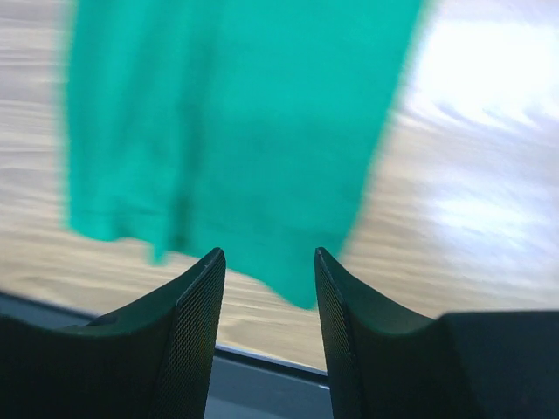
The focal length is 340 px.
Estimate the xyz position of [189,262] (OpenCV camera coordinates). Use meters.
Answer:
(-0.067, 0.037, 0.246)

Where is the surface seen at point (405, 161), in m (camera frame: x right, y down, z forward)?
(0.069, -0.028, 0.191)

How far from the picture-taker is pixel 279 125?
199 mm

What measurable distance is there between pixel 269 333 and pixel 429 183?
0.15 m

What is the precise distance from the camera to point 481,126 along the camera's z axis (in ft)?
0.58

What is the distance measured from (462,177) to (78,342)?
0.629 ft

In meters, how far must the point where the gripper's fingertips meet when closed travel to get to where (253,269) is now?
0.09

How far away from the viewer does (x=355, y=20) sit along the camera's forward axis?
176 mm

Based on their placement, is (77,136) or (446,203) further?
(77,136)

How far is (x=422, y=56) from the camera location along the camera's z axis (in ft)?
0.57

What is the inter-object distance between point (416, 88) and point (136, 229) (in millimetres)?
198

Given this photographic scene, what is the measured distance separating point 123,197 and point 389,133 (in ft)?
0.58

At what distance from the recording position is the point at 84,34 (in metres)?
0.21

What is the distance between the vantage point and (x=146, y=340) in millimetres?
65

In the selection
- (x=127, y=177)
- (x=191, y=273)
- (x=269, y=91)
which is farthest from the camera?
(x=127, y=177)

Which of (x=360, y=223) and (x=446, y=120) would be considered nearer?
(x=446, y=120)

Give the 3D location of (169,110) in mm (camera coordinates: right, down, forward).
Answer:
(-70, -63, 213)

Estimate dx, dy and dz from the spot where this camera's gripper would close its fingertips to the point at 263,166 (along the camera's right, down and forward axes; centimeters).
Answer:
(-0.5, -4.7, 5.9)

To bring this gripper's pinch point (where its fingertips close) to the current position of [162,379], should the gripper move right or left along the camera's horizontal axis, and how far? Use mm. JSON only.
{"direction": "left", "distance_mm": 20}

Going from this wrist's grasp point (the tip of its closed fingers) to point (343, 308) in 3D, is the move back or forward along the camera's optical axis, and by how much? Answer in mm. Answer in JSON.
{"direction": "back", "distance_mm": 65}

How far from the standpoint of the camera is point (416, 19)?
0.17 meters

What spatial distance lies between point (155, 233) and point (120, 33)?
12.7 centimetres

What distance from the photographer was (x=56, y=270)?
0.925 feet

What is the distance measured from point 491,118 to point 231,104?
141 mm

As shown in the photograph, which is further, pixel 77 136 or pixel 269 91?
pixel 77 136

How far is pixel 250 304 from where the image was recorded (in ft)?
0.80

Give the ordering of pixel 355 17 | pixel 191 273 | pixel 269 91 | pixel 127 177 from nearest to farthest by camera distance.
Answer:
pixel 191 273
pixel 355 17
pixel 269 91
pixel 127 177
